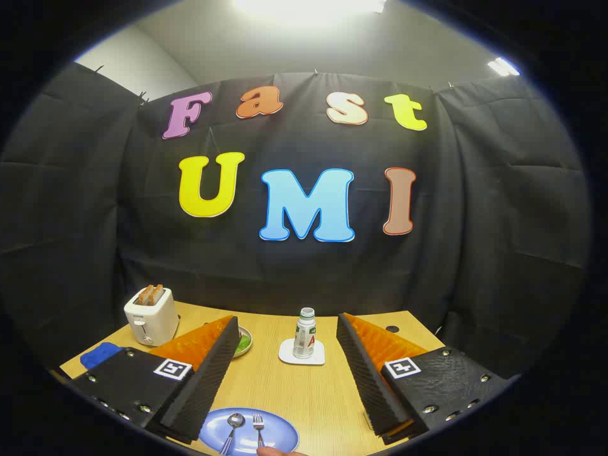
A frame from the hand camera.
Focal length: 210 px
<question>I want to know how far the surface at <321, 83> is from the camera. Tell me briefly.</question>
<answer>It's roughly 76.6 cm from the lens.</answer>
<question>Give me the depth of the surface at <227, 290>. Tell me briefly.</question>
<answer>I'd estimate 77.9 cm.</answer>
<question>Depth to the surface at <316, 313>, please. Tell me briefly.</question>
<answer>The depth is 78.6 cm.</answer>
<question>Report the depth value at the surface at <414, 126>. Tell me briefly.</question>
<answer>I'd say 76.0 cm.</answer>
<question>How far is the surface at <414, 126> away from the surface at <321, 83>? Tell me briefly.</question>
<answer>That's roughly 49.8 cm.</answer>
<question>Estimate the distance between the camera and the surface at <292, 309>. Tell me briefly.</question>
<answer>The depth is 78.3 cm.</answer>
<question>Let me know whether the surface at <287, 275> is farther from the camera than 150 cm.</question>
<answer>No.</answer>
